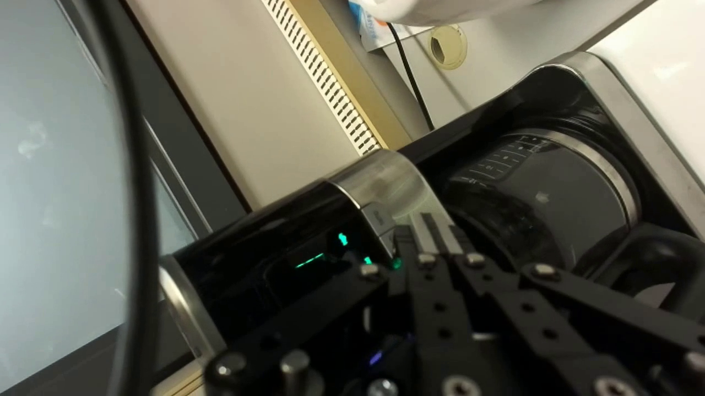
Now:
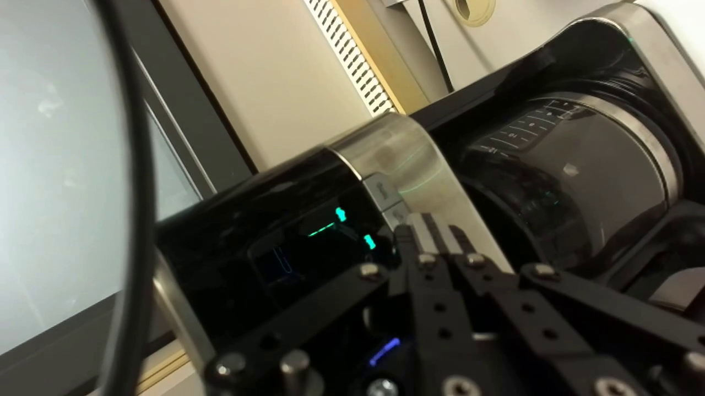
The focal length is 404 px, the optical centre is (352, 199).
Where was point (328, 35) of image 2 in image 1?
[314, 78]
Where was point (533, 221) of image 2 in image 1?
[512, 243]
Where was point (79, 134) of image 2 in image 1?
[73, 175]
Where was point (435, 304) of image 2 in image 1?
on the gripper
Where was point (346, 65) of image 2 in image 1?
[332, 106]
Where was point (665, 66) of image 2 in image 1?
[617, 106]
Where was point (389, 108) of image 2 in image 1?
[374, 144]
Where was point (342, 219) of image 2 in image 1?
[344, 243]
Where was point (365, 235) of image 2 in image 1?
[365, 257]
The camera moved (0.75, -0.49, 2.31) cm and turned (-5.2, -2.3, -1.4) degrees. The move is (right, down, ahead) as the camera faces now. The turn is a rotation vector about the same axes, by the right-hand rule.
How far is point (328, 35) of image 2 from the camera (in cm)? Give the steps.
Same point in image 1: (314, 78)
Lens distortion: small
With the camera's turn undone = (314, 78) rotated by (5.2, 2.3, 1.4) degrees = (333, 36)
Shift in x = 333 - 328 = 5 px, too small to triangulate
Depth ≈ 64.9 cm
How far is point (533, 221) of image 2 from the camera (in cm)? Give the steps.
Same point in image 1: (512, 243)
Lens distortion: small
With the camera's turn undone = (512, 243) rotated by (5.2, 2.3, 1.4) degrees = (529, 211)
Shift in y = 211 - 221 = -10 px
Pixels from centre = 211 - 199 = 12 px
Depth = (focal length × move down - pixels from centre × move ahead) / shift = (404 × (-0.49) - 12 × 2.31) / (-10) = (-197.96 - 27.72) / (-10) = -225.68 / (-10) = 22.6 cm
